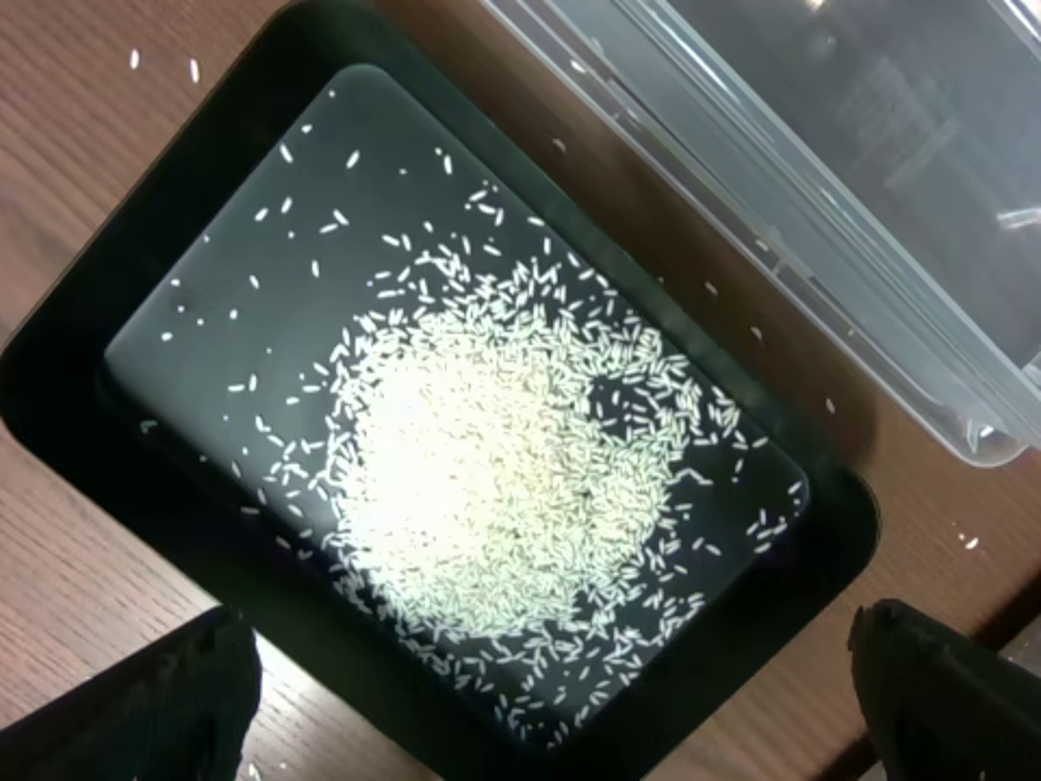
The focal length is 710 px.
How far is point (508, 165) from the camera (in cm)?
25.5
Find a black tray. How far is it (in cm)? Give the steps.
Position in the image: (74, 411)
Opposite edges: (141, 183), (749, 676)
Size in pixels = sqrt((749 - 141)^2 + (676 - 183)^2) = 783 px
Physical size ≈ 27.8 cm
Depth = focal length * physical size / size in pixels = 710 * 27.8 / 783 = 25.2 cm
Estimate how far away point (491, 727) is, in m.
0.298
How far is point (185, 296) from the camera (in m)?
0.265
